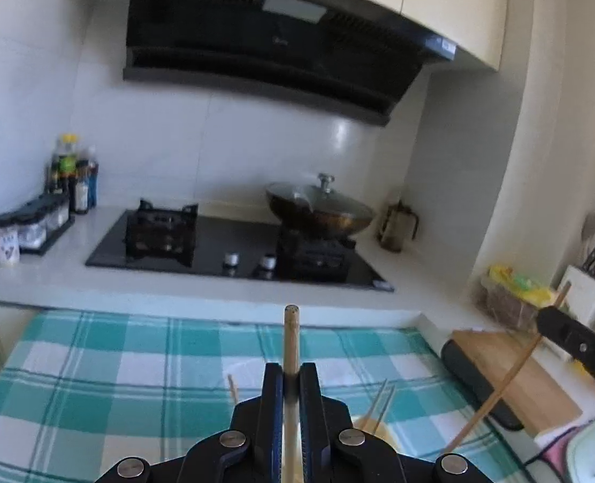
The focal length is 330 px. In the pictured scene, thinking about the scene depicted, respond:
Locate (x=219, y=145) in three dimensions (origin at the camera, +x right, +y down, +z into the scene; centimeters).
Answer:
(-25.4, -32.6, 105.1)

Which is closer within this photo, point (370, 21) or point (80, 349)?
point (80, 349)

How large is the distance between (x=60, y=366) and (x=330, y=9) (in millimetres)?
956

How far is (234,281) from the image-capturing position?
2.262 feet

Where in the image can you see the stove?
(237, 251)

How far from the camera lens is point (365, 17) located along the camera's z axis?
694mm

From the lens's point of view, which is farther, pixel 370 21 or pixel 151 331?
pixel 370 21

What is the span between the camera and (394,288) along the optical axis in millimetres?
835

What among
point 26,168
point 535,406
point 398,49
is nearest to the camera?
point 535,406

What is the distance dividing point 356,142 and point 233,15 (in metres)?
0.631

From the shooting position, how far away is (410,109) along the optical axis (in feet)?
3.860

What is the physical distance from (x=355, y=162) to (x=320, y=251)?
0.467 m

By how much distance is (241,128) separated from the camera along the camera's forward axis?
1051 millimetres

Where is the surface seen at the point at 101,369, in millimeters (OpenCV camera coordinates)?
(-309, 191, 424)

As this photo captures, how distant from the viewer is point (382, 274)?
3.053 feet

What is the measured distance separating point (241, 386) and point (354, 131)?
973 mm

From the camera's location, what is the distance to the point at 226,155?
3.511ft

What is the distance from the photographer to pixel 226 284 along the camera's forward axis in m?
0.670
